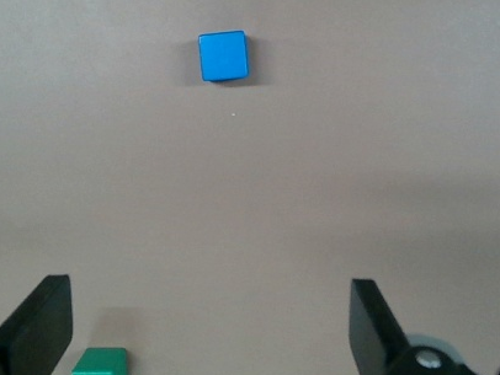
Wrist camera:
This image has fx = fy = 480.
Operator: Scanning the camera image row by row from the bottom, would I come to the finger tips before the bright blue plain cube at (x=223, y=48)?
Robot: yes
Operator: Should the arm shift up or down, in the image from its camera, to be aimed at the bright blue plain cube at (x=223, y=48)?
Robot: up
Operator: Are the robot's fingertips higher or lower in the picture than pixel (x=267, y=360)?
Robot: higher
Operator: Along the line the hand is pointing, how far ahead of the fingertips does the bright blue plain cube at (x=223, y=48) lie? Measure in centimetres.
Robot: 35.5 centimetres
